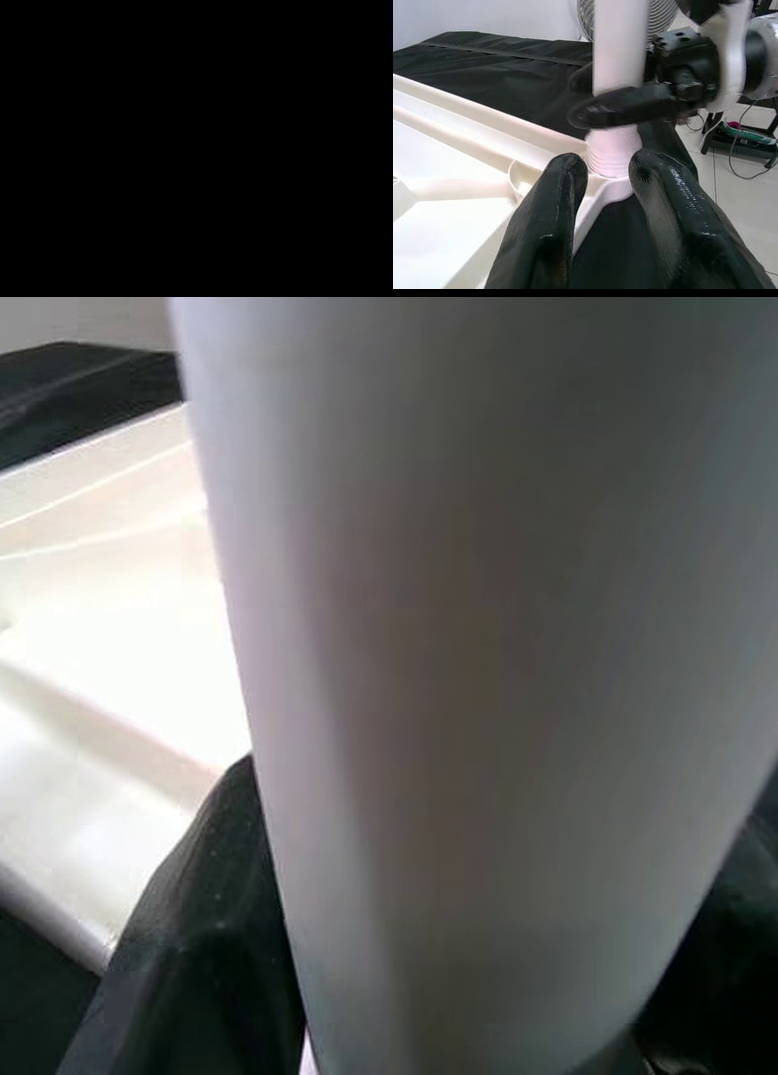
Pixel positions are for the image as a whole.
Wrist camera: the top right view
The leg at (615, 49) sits 168 mm from the camera.
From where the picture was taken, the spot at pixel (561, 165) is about 83 mm away.
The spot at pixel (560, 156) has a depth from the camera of 92 mm.
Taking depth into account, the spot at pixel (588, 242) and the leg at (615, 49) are 153 mm apart.
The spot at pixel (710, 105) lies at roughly 179 mm from the camera.
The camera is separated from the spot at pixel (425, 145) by 278 mm.
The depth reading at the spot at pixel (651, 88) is 167 mm.
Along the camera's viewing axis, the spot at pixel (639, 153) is 98 mm out.
